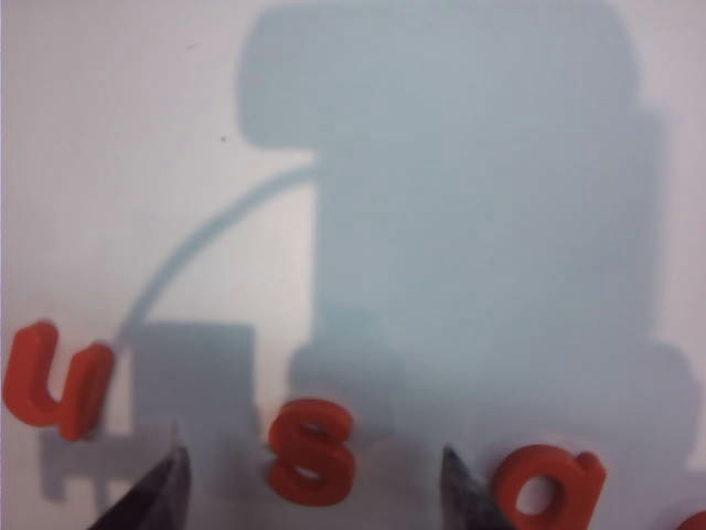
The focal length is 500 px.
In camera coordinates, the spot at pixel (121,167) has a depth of 11.3 cm.
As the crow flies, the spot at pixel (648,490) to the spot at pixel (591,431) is 1.9 cm.
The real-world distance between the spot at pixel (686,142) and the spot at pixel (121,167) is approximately 12.0 cm.
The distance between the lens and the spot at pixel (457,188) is 10.7 cm.
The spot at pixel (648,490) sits 11.2 cm from the camera.
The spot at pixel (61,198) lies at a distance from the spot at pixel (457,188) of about 8.9 cm.
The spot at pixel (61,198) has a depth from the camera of 11.5 cm.
